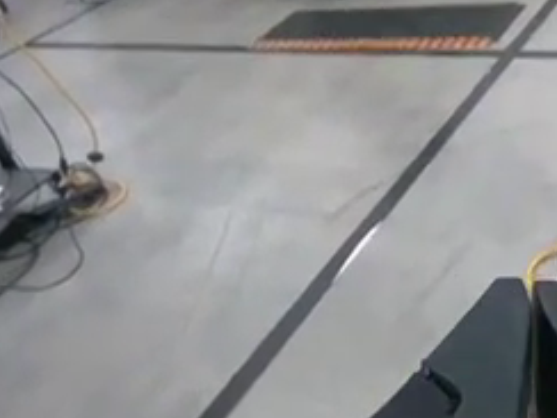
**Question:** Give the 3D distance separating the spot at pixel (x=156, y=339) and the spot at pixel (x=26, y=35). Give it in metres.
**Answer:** 3.806

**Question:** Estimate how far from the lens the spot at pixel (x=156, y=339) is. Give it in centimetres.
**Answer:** 241.3

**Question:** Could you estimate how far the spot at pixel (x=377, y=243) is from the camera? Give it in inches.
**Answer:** 95.8

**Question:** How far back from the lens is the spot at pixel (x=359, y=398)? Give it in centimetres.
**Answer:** 191.6

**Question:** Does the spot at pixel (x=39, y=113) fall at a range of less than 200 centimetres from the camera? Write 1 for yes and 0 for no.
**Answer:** 0

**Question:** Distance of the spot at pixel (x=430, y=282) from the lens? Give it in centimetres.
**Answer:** 218.6

